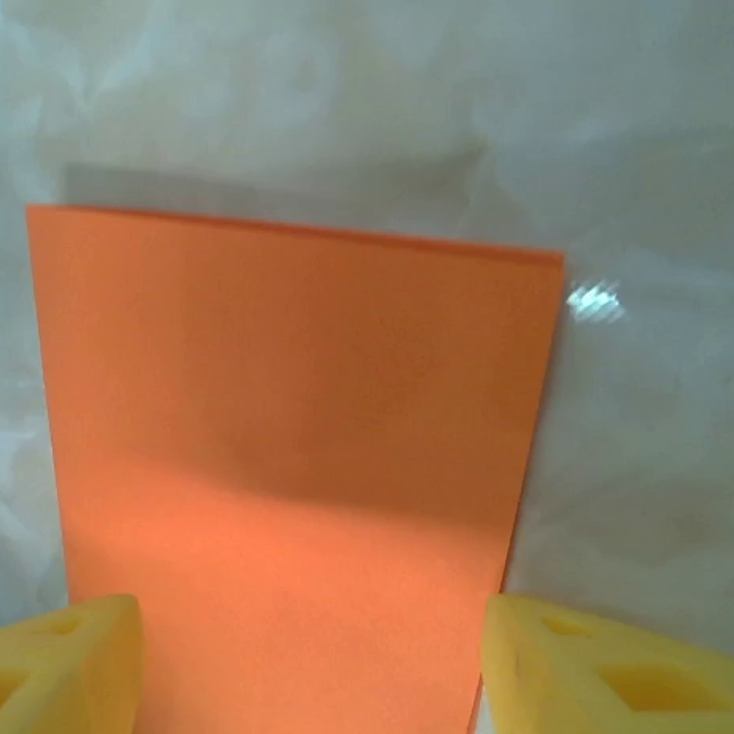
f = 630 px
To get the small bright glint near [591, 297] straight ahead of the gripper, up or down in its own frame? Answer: Up.
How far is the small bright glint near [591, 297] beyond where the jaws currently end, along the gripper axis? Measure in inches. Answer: 0.4 inches.
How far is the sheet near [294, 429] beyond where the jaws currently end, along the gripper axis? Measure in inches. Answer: 1.0 inches.
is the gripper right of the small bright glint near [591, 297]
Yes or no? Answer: No.
